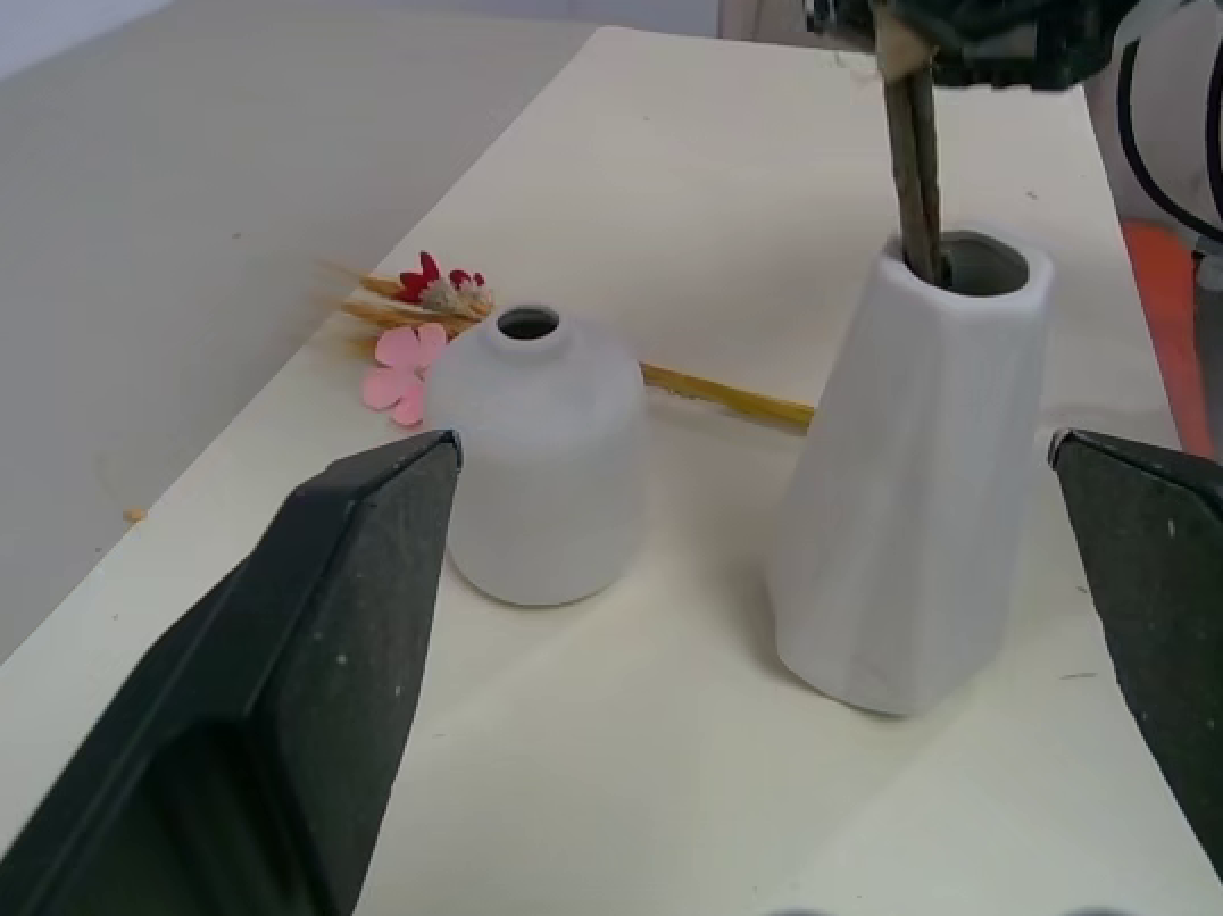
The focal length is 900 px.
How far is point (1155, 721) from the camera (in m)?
0.084
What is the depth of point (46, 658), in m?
0.264
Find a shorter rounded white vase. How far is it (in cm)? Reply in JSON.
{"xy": [539, 389], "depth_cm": 23.6}
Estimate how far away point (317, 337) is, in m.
0.386
